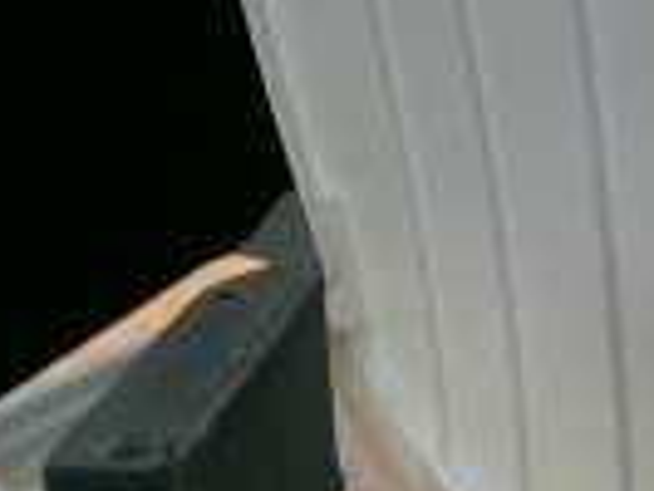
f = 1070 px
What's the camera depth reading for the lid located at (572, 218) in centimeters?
14.9 centimetres
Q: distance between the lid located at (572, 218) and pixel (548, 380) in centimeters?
3.6 centimetres
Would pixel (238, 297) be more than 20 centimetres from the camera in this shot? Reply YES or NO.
NO
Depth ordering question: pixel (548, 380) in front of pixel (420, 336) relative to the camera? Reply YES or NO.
YES
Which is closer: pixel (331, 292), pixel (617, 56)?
pixel (617, 56)
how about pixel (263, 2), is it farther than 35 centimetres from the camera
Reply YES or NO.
NO
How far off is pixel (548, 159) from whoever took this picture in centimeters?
15.0 centimetres
